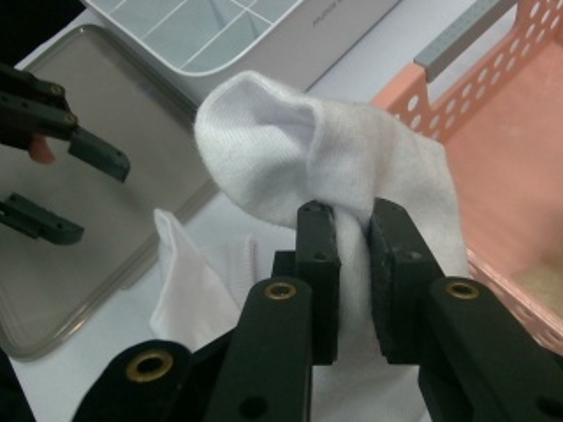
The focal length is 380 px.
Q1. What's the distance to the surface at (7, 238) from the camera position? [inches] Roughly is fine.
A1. 14in

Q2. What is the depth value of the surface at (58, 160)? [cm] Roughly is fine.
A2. 38cm

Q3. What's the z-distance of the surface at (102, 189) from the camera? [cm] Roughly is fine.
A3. 35cm

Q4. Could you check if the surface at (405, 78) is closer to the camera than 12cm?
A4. no

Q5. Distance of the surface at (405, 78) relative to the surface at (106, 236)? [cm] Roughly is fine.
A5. 26cm

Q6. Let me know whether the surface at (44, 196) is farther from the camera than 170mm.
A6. yes

